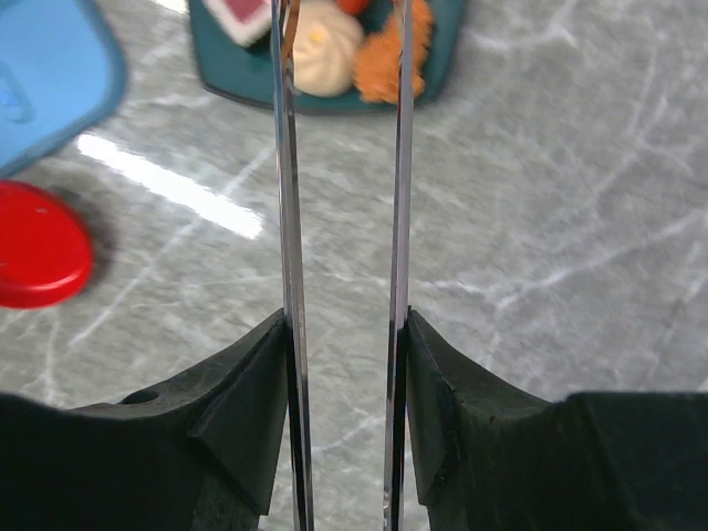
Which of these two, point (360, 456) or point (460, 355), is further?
point (360, 456)

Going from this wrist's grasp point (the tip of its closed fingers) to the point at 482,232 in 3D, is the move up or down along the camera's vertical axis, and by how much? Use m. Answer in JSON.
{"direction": "up", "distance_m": 0.042}

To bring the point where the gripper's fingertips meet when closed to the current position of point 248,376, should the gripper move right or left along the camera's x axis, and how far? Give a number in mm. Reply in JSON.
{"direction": "left", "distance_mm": 19}

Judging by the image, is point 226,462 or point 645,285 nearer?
point 226,462

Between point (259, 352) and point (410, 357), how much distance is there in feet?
0.134

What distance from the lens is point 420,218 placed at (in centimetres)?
33.6

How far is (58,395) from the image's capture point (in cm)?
41.4

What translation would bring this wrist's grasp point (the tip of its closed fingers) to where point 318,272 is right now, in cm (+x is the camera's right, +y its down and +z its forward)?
(-3.1, -1.1, 20.7)

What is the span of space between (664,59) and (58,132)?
445 mm

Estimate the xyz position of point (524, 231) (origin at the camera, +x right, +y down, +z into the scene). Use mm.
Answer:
(125, -24, 333)

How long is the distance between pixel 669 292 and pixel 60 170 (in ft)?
1.629

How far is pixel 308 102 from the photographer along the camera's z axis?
11.86 inches

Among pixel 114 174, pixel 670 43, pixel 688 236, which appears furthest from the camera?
pixel 114 174

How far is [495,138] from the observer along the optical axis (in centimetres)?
31.6

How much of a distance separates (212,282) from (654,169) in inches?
13.87

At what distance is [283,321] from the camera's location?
0.132 m

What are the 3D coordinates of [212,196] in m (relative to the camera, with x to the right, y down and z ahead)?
(-0.119, -0.053, 0.346)

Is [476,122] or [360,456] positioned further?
[360,456]

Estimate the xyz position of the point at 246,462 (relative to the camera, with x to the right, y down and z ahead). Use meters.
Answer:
(-0.024, 0.042, 0.090)

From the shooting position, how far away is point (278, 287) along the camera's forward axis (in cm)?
36.2

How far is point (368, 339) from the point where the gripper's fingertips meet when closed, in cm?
22.4

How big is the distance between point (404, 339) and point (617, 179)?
0.881ft

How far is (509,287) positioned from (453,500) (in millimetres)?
299

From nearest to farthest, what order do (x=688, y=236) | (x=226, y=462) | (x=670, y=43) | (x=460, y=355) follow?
(x=226, y=462), (x=460, y=355), (x=670, y=43), (x=688, y=236)

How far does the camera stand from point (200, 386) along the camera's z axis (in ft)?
0.271

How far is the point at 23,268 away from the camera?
0.362 metres

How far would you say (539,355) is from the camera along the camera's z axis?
1.182ft
